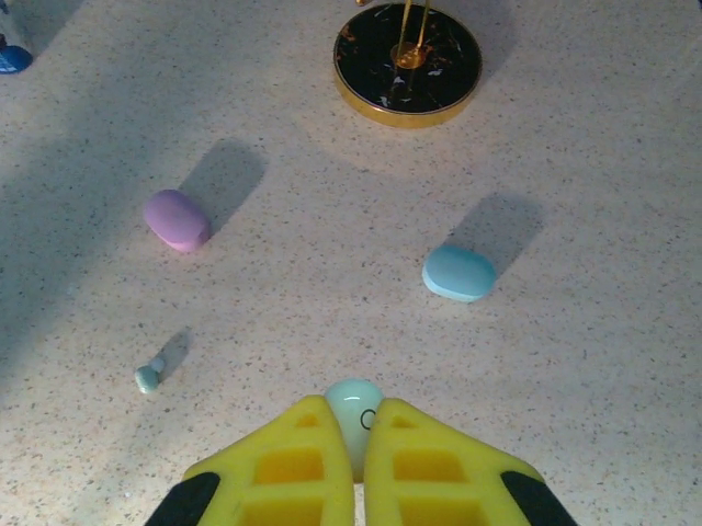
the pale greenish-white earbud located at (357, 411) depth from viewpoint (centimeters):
8.6
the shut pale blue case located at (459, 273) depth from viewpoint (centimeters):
35.4
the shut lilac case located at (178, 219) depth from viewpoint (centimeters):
36.2
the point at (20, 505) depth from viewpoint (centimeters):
30.9
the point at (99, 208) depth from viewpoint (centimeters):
39.3
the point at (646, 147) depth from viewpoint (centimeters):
43.7
